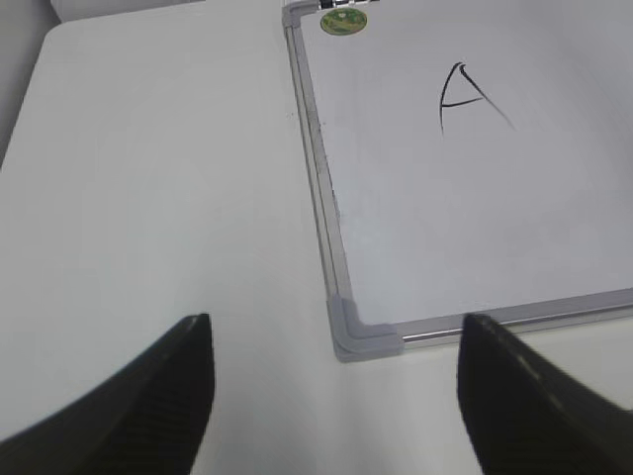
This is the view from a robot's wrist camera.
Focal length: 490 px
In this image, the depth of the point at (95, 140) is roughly 50 cm.
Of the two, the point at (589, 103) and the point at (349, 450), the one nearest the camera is the point at (349, 450).
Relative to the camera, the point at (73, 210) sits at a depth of 45 cm.
